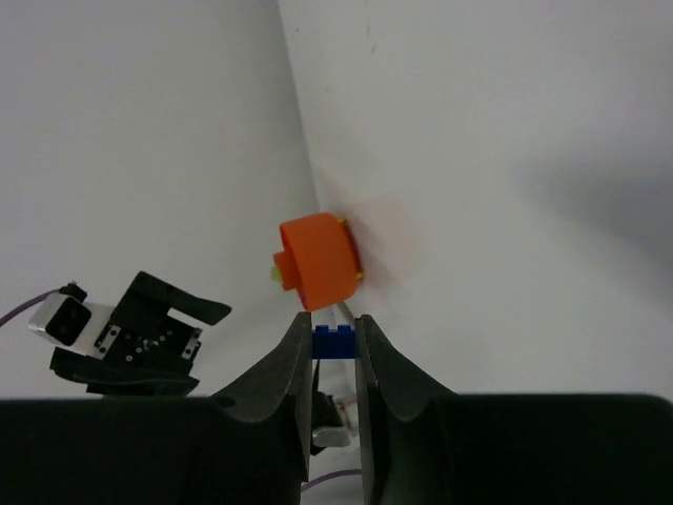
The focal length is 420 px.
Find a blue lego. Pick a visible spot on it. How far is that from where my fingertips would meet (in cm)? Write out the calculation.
Where the fingertips would meet: at (336, 317), depth ≈ 14.9 cm
Blue lego: at (332, 344), depth ≈ 14.6 cm
Forward = object depth − fingertip depth = 14.6 − 14.9 = -0.3 cm
Right of the fingertips ≈ -0.1 cm
Down from the fingertips ≈ 0.9 cm
Distance = √(forward² + right² + down²) = √((-0.3)² + (-0.1)² + 0.9²) = 1.0 cm
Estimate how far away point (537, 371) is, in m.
0.28
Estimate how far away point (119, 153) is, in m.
0.74
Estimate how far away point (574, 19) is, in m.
0.17
